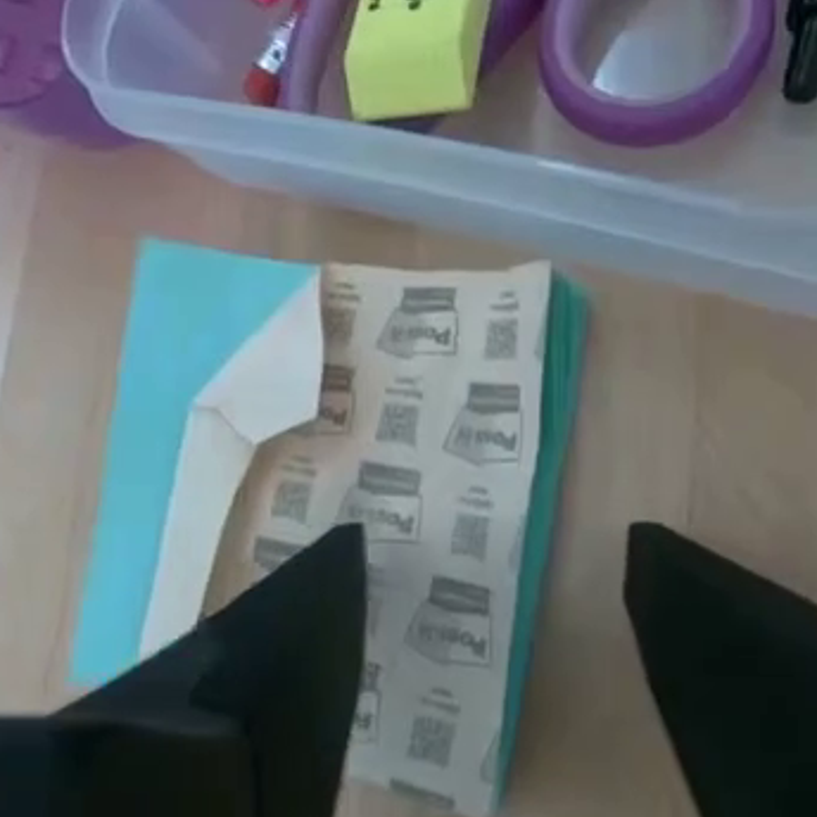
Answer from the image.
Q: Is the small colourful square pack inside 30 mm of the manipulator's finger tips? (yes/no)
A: yes
